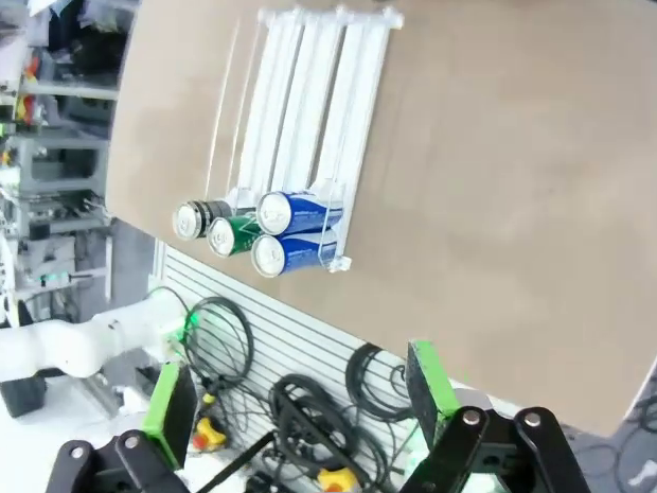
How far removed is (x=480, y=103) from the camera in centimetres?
44.5

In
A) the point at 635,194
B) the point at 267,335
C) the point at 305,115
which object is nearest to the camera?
the point at 635,194

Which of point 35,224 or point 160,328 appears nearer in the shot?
point 160,328

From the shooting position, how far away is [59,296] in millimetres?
2858

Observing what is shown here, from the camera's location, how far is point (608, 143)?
14.55 inches

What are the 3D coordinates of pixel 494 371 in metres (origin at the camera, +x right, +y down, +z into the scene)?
(0.227, 0.170, 0.475)

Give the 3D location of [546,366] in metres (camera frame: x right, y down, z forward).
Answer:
(0.289, 0.158, 0.438)

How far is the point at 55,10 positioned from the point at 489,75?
2.55 metres

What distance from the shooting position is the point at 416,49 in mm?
475

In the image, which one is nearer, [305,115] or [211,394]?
[305,115]

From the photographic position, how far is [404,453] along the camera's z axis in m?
0.70

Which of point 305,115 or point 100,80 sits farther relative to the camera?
point 100,80

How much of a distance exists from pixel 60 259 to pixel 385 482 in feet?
10.65

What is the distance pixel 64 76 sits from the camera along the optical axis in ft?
7.01

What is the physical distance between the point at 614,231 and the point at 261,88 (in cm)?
56.6

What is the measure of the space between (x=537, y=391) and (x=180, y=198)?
0.72 meters

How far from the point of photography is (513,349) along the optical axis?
18.10 inches

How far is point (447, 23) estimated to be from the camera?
1.468 ft

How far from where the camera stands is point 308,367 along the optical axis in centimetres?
81.5

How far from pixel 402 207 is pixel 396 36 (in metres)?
0.25

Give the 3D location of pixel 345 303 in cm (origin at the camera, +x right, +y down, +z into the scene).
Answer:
(2.7, 8.7, 58.0)

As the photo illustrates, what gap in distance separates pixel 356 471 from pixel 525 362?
0.48m

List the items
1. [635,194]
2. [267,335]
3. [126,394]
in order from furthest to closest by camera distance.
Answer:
[126,394], [267,335], [635,194]
